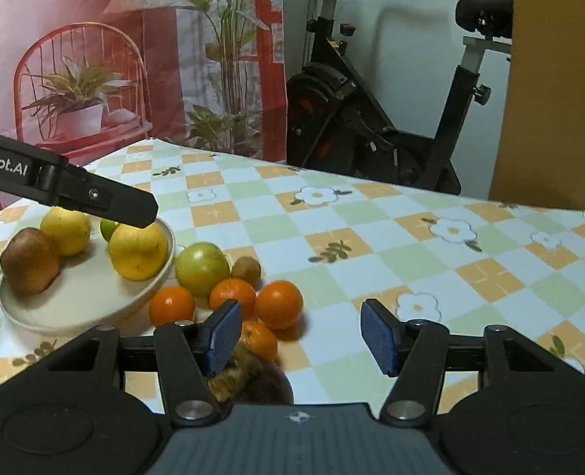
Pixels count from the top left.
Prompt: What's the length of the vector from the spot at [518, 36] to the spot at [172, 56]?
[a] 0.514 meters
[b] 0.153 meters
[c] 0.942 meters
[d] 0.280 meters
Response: [c] 0.942 meters

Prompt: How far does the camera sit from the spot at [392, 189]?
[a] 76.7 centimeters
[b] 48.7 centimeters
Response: [b] 48.7 centimeters

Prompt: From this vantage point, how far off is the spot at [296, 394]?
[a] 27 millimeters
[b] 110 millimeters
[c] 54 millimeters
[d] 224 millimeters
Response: [d] 224 millimeters

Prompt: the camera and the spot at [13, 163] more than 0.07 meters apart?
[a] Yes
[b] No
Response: [a] Yes

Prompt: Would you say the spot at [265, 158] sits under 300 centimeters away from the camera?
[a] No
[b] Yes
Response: [b] Yes

